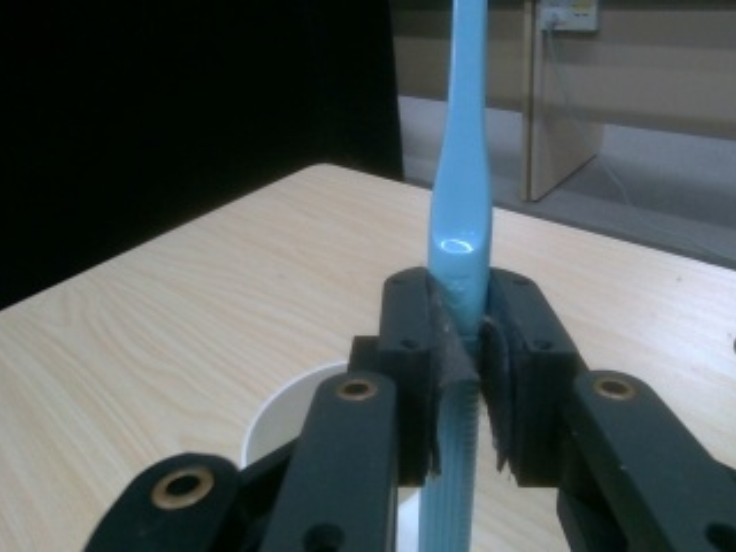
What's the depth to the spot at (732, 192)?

160.9cm

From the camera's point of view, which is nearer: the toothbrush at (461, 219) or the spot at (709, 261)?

the toothbrush at (461, 219)

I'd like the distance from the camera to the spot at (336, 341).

37.0cm

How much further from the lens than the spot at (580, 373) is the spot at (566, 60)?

139.6cm

